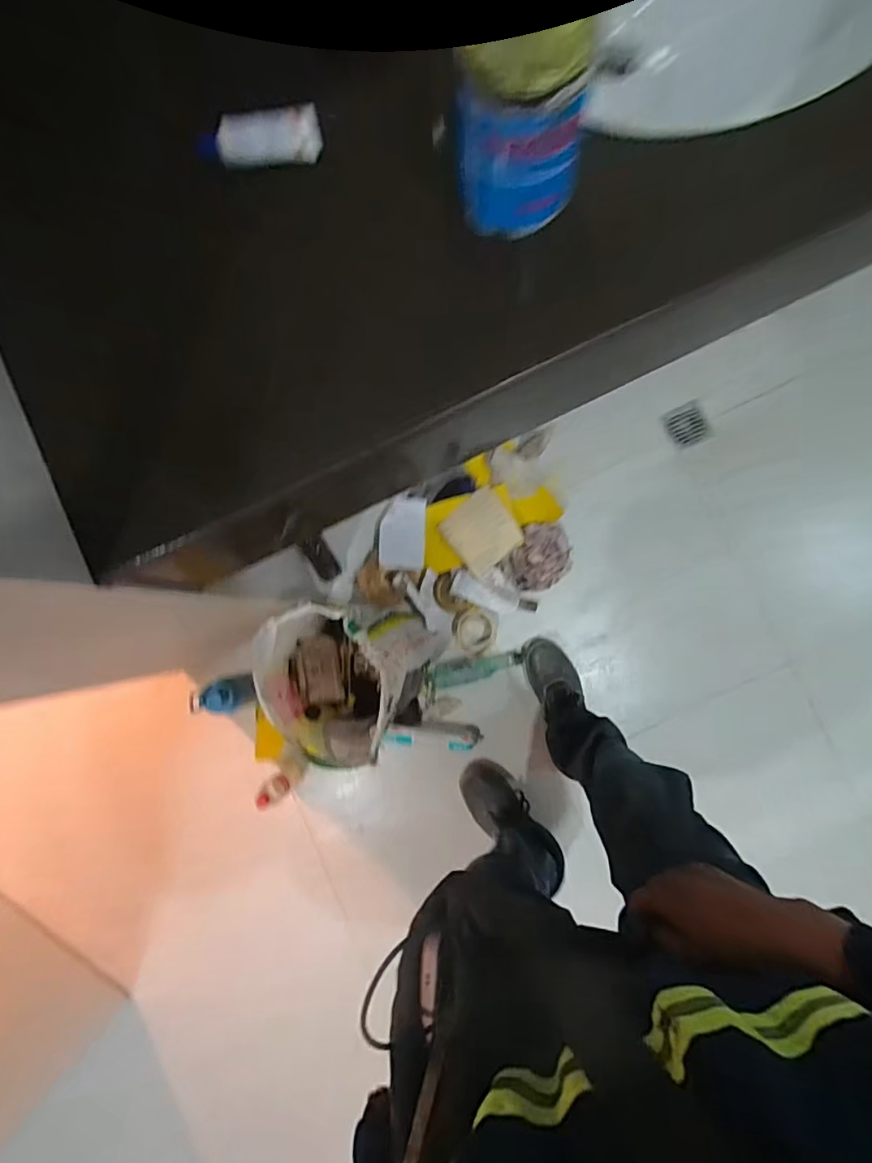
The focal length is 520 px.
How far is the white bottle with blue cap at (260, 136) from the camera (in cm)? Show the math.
Endpoints: (211, 147), (321, 132)
Actual size: about 10.7 cm
Apparent size = sqrt((321 - 211)^2 + (147 - 132)^2) = 111 px
Depth = focal length * actual size / apparent size = 520 * 10.7 / 111 = 50.1 cm
